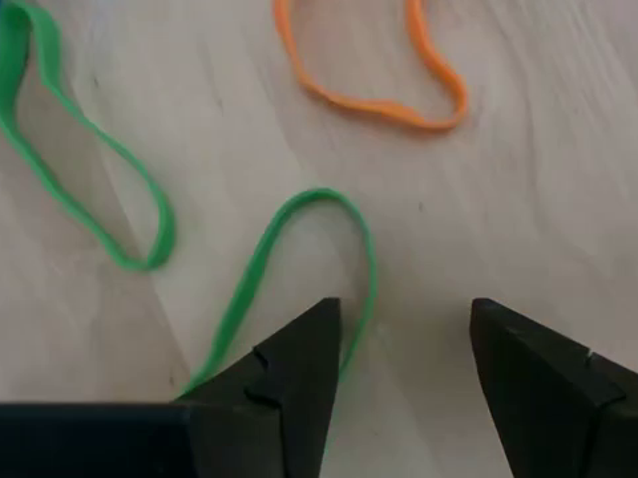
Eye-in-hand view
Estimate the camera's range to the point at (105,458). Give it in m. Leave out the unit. 0.039
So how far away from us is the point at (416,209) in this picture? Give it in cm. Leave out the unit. 11.3
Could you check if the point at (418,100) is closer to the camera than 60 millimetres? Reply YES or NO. NO
